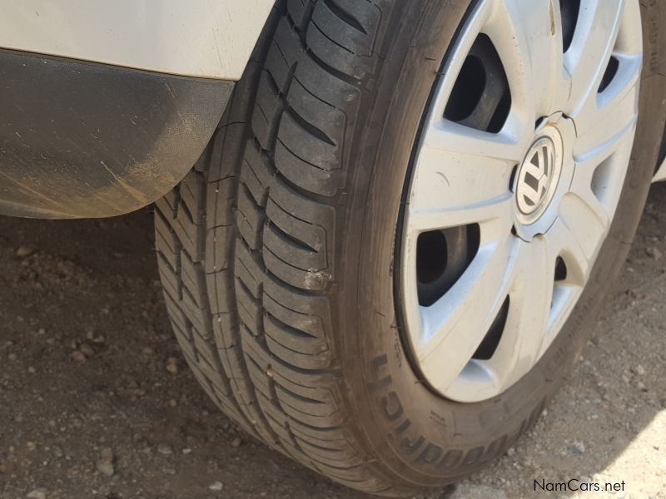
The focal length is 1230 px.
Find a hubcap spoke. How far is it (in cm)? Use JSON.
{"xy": [466, 312], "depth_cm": 96.1}
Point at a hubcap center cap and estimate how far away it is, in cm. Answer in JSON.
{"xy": [539, 176], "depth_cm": 100.2}
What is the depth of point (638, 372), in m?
1.223
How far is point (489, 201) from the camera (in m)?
0.941
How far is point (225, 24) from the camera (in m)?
0.763
